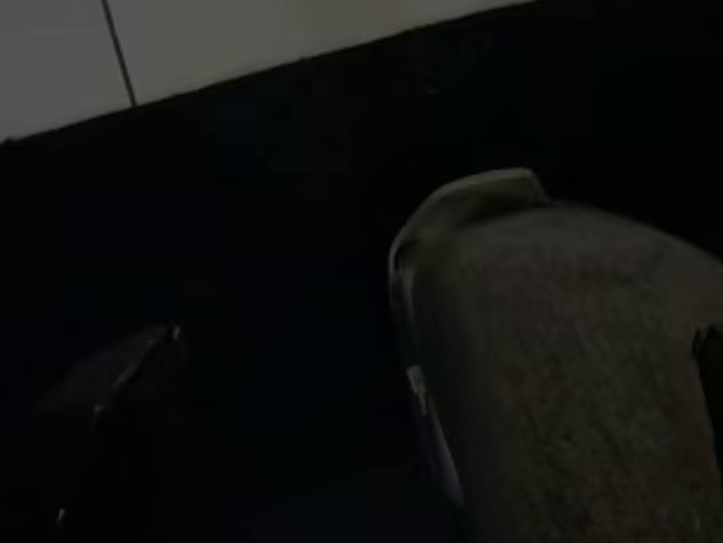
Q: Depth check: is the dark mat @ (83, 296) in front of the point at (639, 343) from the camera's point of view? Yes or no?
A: No
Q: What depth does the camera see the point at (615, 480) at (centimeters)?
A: 11.3 centimeters
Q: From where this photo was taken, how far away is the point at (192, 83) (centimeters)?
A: 51.0 centimeters
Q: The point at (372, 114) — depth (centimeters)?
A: 52.0 centimeters
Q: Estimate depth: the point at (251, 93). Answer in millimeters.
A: 522 millimeters
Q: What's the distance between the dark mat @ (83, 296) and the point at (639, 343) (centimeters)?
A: 44.2 centimeters
